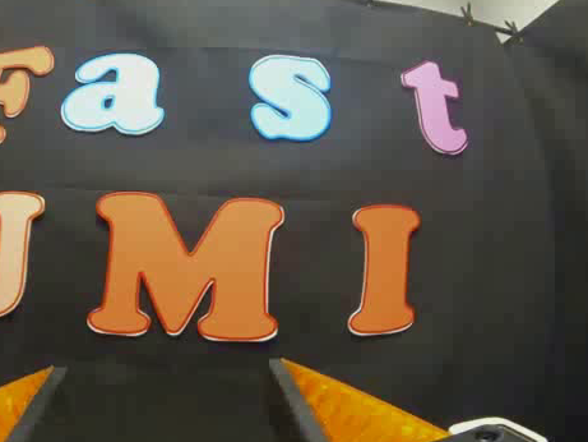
Prompt: Which is the far one, pixel [18, 261] or pixel [59, 77]?
Response: pixel [59, 77]

Prompt: What distance separates pixel [31, 137] from the camera?
Response: about 72.9 cm

Prompt: Camera distance of pixel [19, 146]?
Response: about 71.8 cm

Prompt: whether pixel [285, 349] is farther from the viewer than pixel [277, 69]
Response: no

Prompt: Give me the range from the camera to pixel [193, 303].
Response: about 74.7 cm

